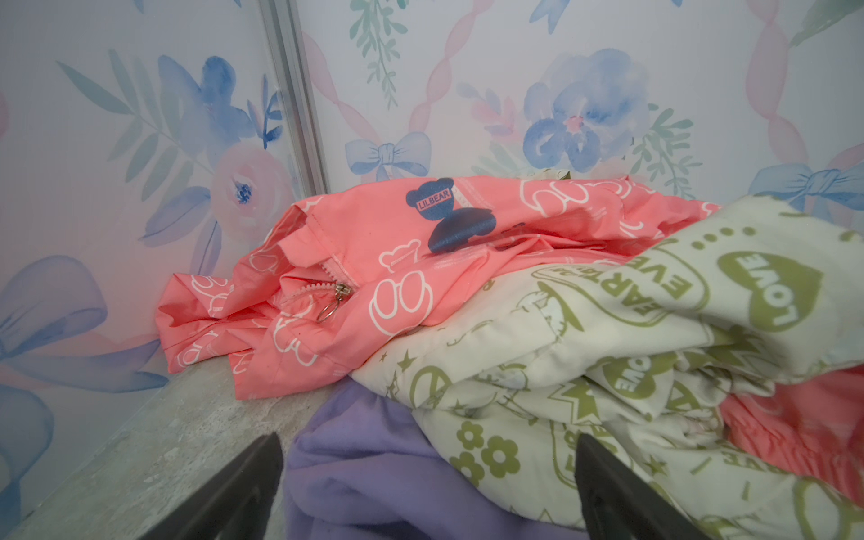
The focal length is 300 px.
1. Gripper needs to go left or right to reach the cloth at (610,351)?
right
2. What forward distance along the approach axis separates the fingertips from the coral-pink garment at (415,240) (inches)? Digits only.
5.5
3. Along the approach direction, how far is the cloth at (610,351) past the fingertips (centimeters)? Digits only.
2.8
